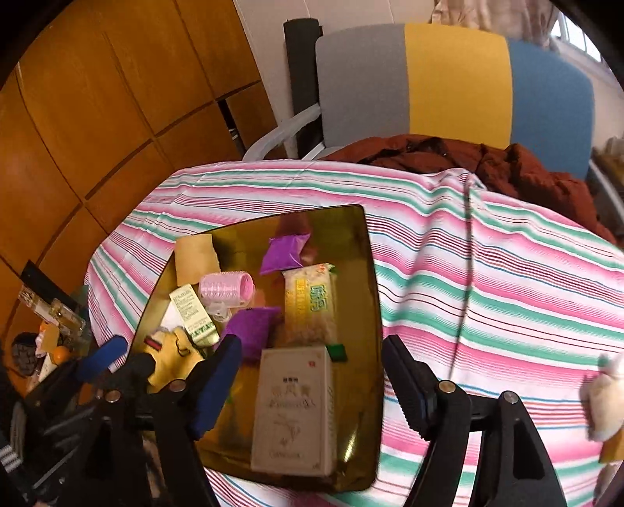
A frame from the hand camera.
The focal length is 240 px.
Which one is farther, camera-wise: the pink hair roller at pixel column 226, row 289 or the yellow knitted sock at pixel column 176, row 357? the pink hair roller
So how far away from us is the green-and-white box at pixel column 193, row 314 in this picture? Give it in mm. 237 mm
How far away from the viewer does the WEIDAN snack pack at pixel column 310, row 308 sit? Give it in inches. 9.1 in
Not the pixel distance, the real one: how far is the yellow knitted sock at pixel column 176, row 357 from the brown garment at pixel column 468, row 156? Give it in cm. 82.7 cm
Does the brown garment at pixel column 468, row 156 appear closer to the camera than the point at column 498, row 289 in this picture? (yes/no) no
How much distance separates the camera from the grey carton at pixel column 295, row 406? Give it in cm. 14.4 cm
